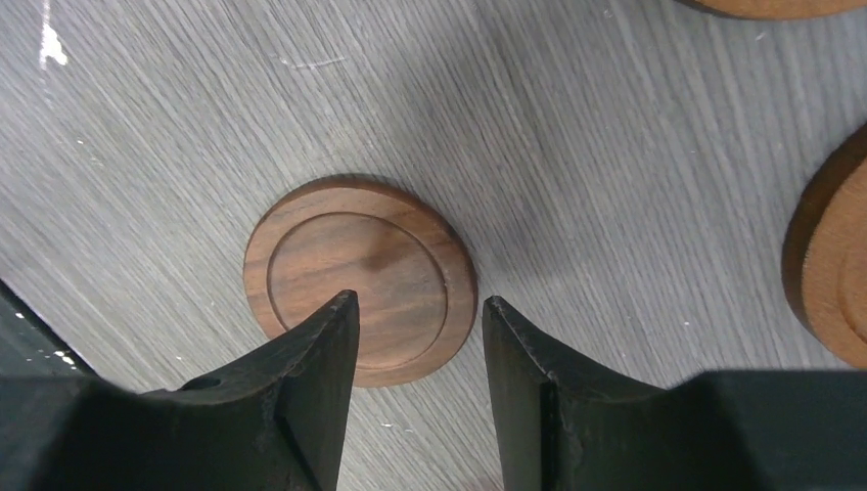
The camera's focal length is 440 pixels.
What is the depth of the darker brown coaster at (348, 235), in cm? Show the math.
Actual span ≈ 8.7 cm
Edges: (260, 222), (466, 336)
Apparent span = √((466 - 260)² + (336 - 222)²) = 235 px
Depth = focal length · actual span / apparent span = 440 · 8.7 / 235 = 16.3 cm
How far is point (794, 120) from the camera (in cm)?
13.1
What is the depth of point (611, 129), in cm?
13.7
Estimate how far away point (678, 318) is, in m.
0.164
